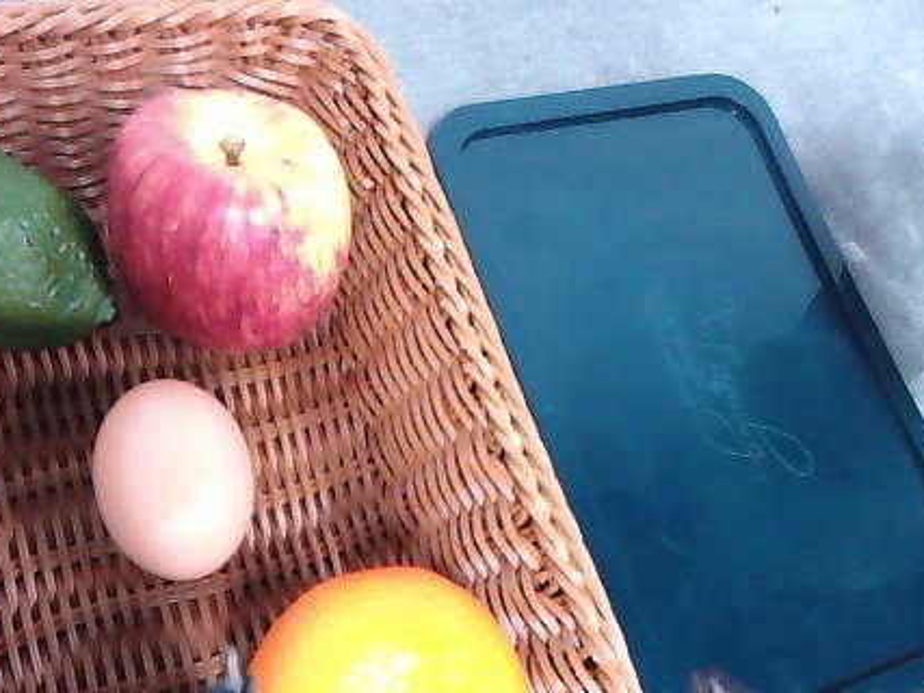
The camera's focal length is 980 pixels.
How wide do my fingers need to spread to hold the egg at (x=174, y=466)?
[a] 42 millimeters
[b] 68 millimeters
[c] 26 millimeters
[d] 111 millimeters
a
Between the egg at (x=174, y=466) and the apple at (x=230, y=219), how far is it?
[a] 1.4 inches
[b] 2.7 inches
b
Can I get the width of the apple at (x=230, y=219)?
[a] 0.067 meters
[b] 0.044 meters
a
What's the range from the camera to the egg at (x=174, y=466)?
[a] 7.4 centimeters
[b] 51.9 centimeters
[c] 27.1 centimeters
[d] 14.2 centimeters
c
